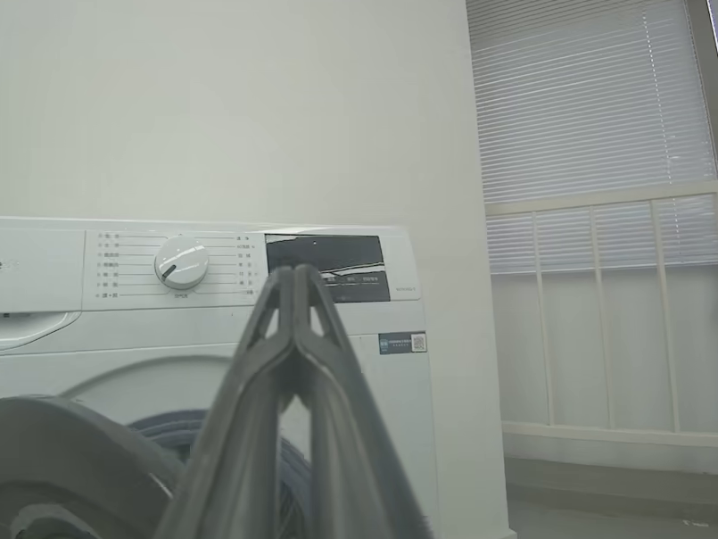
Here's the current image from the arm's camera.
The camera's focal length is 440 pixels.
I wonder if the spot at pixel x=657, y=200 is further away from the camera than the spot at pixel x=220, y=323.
yep

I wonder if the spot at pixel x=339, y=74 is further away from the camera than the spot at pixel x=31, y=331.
yep

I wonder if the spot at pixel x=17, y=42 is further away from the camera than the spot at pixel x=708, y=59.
nope

